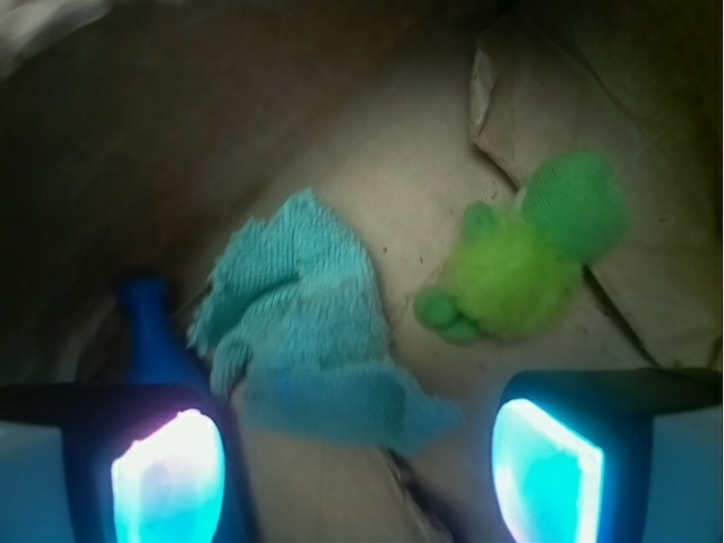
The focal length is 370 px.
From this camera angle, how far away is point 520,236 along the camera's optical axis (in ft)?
0.377

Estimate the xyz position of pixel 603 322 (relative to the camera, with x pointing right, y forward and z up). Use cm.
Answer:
(10.5, 14.5, -1.9)

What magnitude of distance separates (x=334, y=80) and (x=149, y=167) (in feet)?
0.250

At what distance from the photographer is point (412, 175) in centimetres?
15.2

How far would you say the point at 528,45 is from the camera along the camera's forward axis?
5.45 inches

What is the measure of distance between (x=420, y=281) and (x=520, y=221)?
48mm

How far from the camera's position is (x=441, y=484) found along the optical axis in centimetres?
15.1

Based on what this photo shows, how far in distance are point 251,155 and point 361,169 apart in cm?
4.4

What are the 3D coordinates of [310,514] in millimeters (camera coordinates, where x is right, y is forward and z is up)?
(-14, 157, -103)

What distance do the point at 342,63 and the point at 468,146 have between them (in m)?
0.059

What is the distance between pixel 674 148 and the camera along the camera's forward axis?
0.131m

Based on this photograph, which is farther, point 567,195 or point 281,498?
point 281,498

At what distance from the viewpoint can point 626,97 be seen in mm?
132

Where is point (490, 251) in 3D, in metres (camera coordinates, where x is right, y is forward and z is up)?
(0.046, 0.116, 0.008)

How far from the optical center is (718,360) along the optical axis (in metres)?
0.134

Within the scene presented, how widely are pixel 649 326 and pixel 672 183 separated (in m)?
0.057

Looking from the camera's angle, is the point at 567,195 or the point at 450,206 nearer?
the point at 567,195

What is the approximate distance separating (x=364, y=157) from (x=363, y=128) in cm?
1.2

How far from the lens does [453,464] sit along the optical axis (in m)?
0.151

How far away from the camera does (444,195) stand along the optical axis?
0.151 meters
